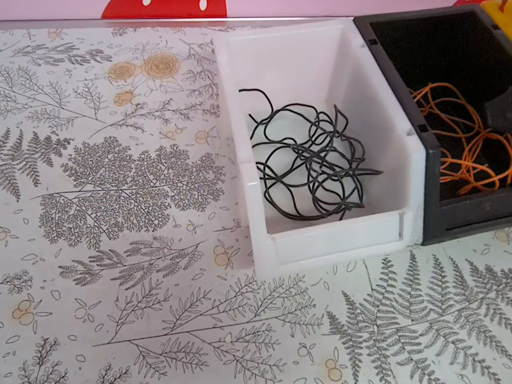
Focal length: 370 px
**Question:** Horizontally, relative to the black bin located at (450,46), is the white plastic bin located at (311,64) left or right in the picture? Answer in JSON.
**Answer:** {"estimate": "left"}

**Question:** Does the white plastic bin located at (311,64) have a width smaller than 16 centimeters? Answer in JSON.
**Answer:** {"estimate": true}

